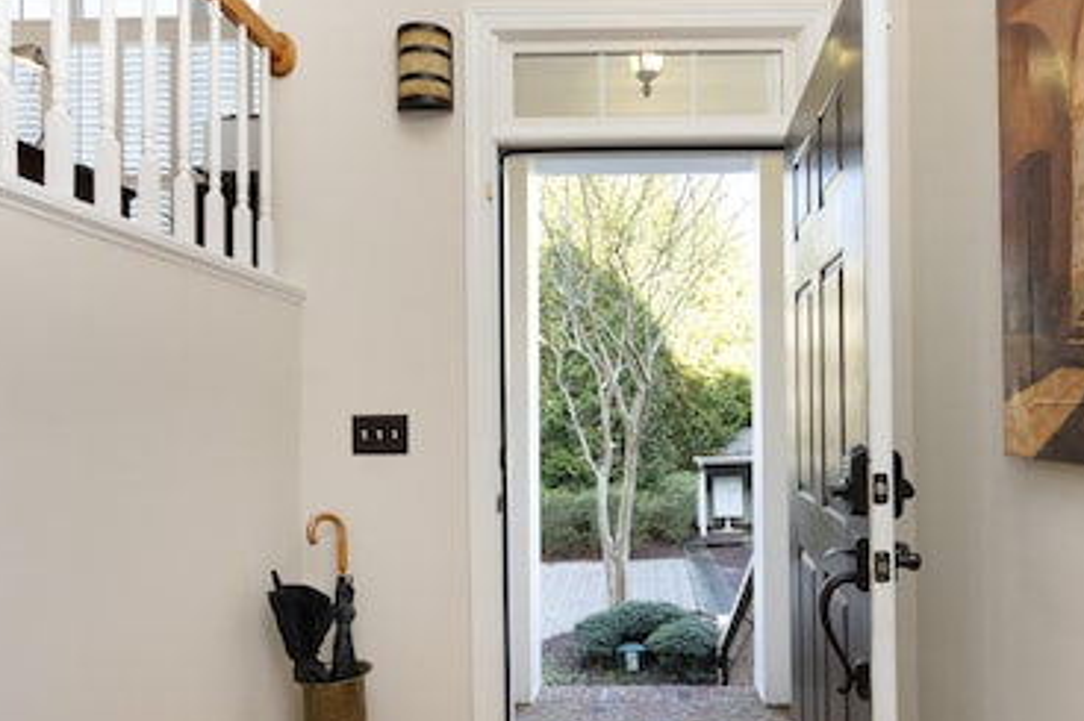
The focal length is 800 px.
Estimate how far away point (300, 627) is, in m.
2.105
